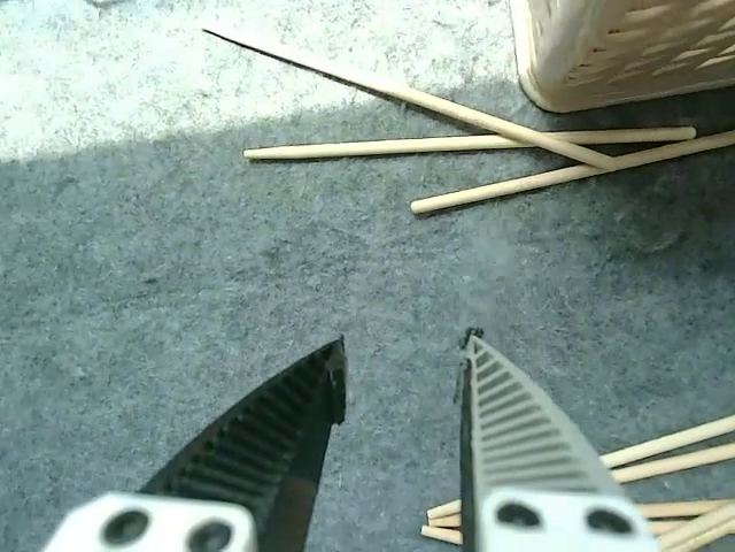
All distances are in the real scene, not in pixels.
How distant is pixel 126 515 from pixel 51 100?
0.246 m

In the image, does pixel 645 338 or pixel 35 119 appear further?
pixel 35 119

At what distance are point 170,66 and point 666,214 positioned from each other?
230 mm

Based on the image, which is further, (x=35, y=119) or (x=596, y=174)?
(x=35, y=119)

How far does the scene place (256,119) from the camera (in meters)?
0.239

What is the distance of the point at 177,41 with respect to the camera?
0.242 meters

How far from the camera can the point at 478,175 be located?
226mm

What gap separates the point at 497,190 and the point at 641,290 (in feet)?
0.242

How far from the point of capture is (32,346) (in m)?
0.264

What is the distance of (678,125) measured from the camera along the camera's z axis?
0.213 m

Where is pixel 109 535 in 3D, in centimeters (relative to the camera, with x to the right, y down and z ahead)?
(-3.6, 3.6, 7.2)

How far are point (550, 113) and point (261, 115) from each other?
128mm

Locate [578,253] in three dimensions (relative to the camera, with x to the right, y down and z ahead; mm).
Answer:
(90, -9, 222)

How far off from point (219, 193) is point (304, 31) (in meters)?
0.083

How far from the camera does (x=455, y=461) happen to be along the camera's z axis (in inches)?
9.29

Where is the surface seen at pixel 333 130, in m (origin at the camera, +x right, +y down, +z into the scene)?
(-0.015, -0.065, 0.234)

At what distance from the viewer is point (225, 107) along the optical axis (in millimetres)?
241

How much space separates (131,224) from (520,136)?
7.27 inches

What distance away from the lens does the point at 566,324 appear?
22.5 cm

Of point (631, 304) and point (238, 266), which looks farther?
point (238, 266)

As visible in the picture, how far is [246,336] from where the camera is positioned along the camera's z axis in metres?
0.247
